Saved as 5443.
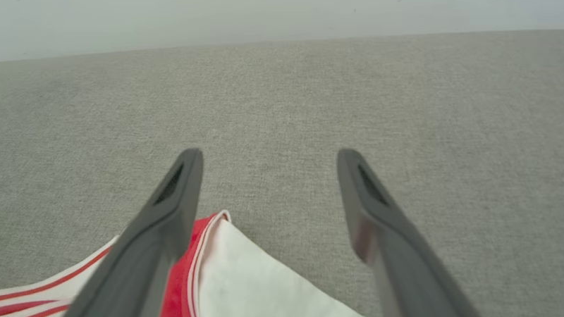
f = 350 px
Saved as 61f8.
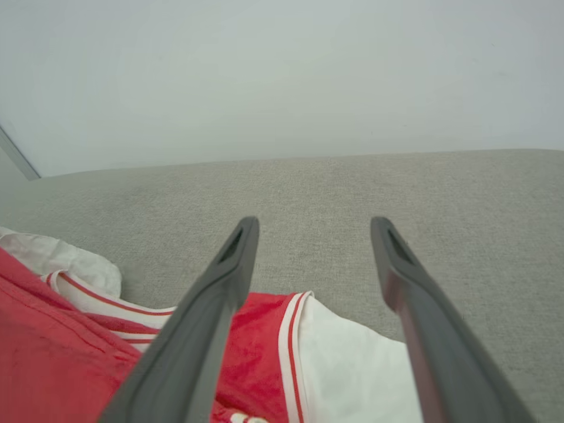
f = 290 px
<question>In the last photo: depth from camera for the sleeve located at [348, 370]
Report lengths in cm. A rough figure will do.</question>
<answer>19cm</answer>
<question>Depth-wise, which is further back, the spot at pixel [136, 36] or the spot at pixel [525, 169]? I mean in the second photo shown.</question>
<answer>the spot at pixel [136, 36]</answer>
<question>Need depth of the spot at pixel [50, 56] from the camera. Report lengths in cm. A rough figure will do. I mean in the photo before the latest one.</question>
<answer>68cm</answer>
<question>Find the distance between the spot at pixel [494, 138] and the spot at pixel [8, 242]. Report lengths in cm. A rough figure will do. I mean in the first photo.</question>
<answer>38cm</answer>
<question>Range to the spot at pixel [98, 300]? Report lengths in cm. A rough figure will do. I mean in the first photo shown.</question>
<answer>6cm</answer>
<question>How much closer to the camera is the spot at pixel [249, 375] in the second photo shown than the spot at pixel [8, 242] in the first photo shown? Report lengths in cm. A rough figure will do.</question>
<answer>4cm</answer>
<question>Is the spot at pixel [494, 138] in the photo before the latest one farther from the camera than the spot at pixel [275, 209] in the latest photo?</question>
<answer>no</answer>
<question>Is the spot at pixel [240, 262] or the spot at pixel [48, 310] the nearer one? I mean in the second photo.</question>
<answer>the spot at pixel [240, 262]</answer>
